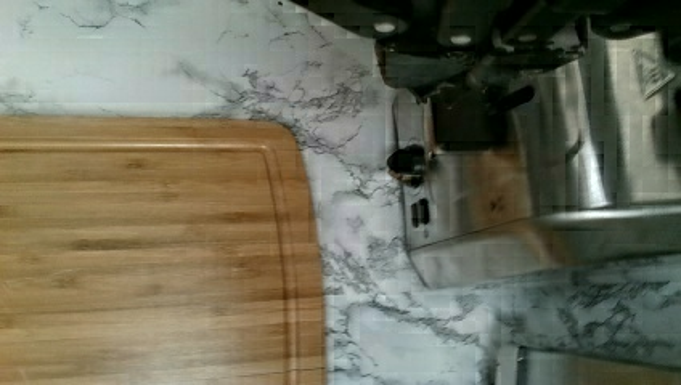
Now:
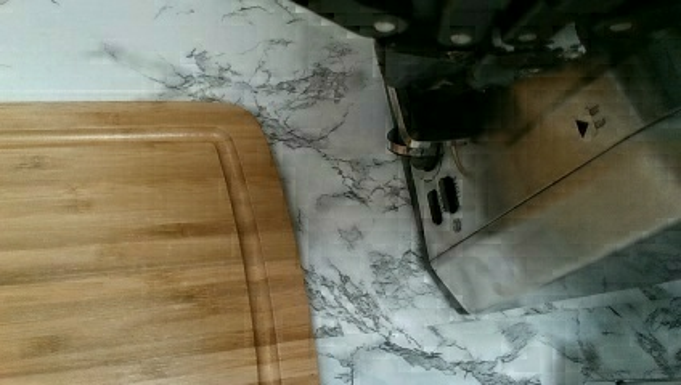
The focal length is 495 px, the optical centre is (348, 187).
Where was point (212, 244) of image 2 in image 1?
[258, 228]
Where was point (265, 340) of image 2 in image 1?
[291, 295]
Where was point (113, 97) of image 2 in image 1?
[187, 107]
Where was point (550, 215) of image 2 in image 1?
[475, 249]
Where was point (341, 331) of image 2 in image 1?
[342, 291]
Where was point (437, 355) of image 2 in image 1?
[407, 312]
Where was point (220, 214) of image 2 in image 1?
[265, 207]
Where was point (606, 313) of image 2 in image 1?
[537, 292]
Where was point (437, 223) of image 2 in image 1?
[415, 227]
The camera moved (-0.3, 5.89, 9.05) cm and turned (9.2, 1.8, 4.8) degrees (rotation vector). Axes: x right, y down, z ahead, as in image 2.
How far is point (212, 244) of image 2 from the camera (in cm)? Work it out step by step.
Same point in image 1: (258, 228)
Lens distortion: small
Without the rotation = (258, 228) rotated by (-9.2, -1.8, -4.8) degrees = (246, 319)
Parallax in y = 319 − 244 = 75 px
Pixels from centre = 319 − 187 = 132 px
Depth = (focal length × move down − pixels from centre × move ahead) ÷ parallax = (495 × 5.89 − 132 × 9.05) ÷ 75 = (2915.55 − 1194.6) ÷ 75 = 1720.95 ÷ 75 = 22.9 cm
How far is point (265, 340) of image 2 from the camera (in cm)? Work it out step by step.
Same point in image 1: (291, 295)
Lens distortion: small
Without the rotation = (291, 295) rotated by (-9.2, -1.8, -4.8) degrees = (285, 388)
Parallax in y = 388 − 340 = 48 px
Pixels from centre = 388 − 187 = 201 px
Depth = (focal length × move down − pixels from centre × move ahead) ÷ parallax = (495 × 5.89 − 201 × 9.05) ÷ 48 = (2915.55 − 1819.05) ÷ 48 = 1096.5 ÷ 48 = 22.8 cm
